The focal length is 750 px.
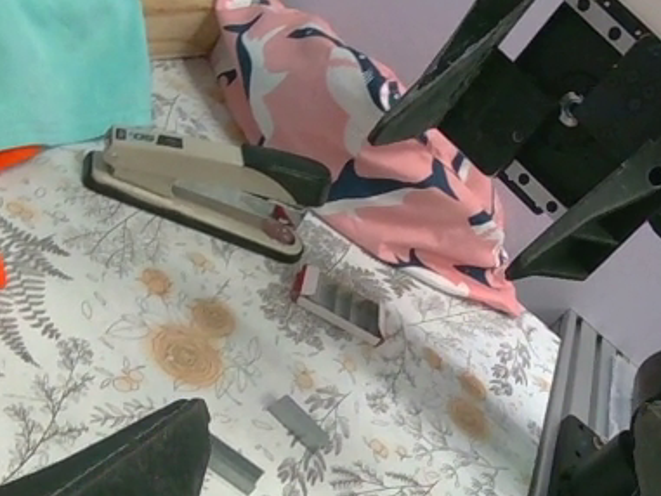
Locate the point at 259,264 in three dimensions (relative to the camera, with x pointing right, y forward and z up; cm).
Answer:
(-4.7, 53.3, -1.3)

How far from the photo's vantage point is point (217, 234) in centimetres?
52.7

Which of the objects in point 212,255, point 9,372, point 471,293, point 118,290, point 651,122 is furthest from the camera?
point 471,293

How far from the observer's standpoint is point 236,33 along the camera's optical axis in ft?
2.141

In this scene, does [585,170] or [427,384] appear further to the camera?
[427,384]

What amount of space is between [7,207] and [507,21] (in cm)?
28.5

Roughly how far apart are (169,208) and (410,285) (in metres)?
0.221

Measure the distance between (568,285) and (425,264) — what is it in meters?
0.229

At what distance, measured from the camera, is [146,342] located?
418 millimetres

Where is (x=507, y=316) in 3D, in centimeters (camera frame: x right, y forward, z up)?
(17.1, 70.2, -6.6)

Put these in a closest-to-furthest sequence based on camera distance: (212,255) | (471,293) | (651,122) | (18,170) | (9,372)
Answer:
(651,122) → (9,372) → (18,170) → (212,255) → (471,293)

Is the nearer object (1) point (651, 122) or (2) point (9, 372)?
(1) point (651, 122)

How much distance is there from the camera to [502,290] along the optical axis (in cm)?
70.7

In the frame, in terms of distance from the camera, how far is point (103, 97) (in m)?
0.535

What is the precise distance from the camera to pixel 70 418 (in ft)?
1.165

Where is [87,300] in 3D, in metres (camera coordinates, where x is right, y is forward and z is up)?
(-0.128, 0.419, -0.029)

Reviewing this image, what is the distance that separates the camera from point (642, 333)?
2.585ft

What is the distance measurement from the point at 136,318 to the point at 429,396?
0.708 ft

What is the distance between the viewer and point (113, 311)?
0.423 m

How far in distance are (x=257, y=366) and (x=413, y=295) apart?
20.9 centimetres

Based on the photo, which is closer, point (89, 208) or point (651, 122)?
point (651, 122)

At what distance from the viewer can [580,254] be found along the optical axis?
341 mm

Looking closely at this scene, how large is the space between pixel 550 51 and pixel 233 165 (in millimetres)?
225
